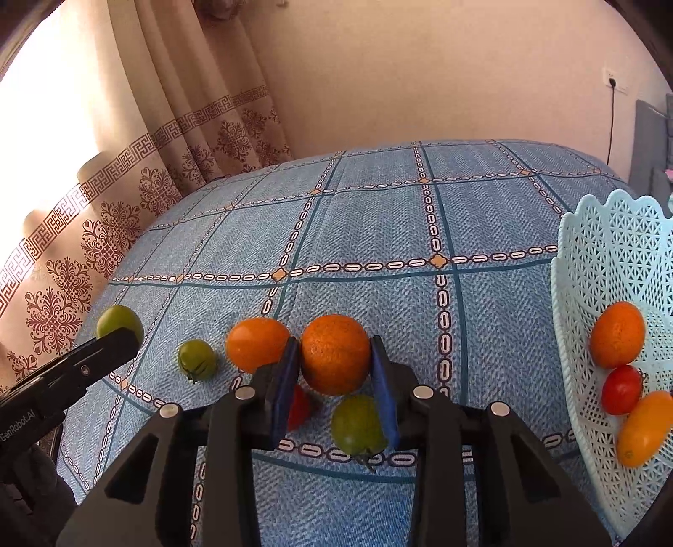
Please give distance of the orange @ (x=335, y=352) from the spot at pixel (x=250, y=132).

102.9 centimetres.

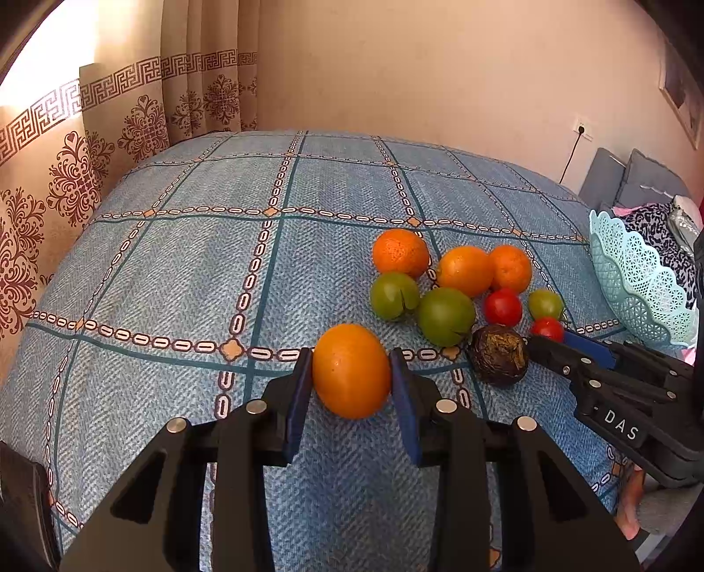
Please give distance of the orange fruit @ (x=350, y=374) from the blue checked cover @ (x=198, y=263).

13.7 centimetres.

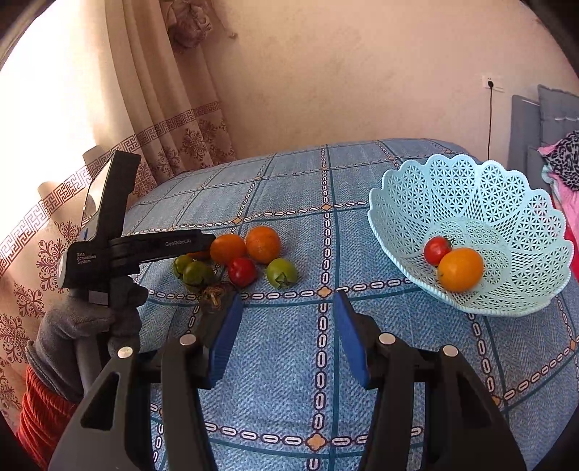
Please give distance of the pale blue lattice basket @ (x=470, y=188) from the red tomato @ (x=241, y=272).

29.0 centimetres.

